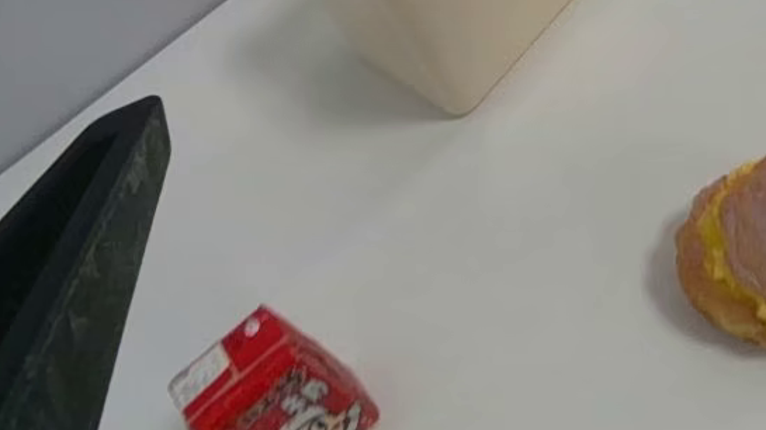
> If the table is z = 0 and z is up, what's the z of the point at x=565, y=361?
Its height is 0.0 inches.
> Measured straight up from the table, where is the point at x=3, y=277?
It's 12.4 inches up.
